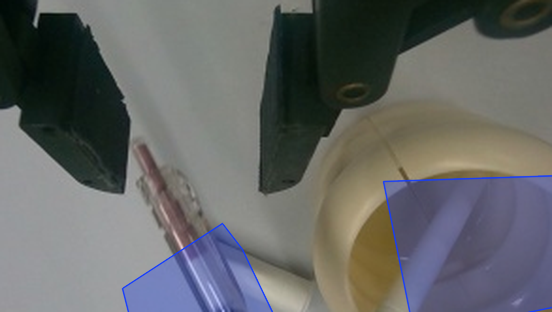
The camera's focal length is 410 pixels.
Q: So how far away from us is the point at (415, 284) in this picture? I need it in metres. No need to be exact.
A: 0.16 meters
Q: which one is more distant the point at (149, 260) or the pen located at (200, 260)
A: the point at (149, 260)
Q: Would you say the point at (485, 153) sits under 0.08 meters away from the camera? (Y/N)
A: N
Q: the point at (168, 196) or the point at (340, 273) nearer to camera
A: the point at (168, 196)
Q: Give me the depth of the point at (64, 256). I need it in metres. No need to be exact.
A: 0.28 meters
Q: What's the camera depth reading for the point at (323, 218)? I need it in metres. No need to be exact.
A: 0.17 meters
